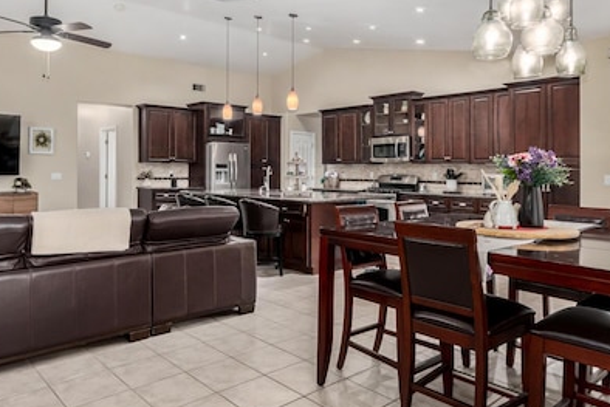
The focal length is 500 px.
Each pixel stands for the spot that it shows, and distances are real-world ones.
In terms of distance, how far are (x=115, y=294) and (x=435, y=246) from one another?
2.15 metres

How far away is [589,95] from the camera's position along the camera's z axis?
233 inches

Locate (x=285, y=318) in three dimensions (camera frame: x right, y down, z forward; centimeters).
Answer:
(-16, 91, 409)

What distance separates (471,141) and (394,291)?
5.30 metres

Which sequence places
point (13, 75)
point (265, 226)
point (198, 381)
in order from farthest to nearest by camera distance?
1. point (13, 75)
2. point (265, 226)
3. point (198, 381)

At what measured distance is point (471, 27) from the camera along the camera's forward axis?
6.22 meters

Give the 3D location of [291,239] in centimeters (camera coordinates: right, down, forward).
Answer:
(-17, 41, 594)

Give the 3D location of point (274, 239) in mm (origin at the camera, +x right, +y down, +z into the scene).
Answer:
(-387, 431, 6289)

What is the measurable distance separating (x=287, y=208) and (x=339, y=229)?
2962 millimetres

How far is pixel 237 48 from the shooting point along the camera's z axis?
8999 millimetres

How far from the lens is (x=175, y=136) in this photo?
9057 millimetres

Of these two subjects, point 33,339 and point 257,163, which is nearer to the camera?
point 33,339

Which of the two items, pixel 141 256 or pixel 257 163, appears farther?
pixel 257 163

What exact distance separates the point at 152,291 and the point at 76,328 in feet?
1.77

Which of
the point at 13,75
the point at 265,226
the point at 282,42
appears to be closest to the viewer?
the point at 265,226

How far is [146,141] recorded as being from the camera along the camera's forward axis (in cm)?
871

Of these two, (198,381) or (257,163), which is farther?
(257,163)

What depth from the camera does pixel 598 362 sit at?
1957 millimetres

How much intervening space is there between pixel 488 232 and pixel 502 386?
869 millimetres

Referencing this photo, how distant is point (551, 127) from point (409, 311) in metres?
5.09

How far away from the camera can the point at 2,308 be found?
280 cm

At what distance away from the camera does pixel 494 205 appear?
3.00 metres

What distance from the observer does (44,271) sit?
2.95m
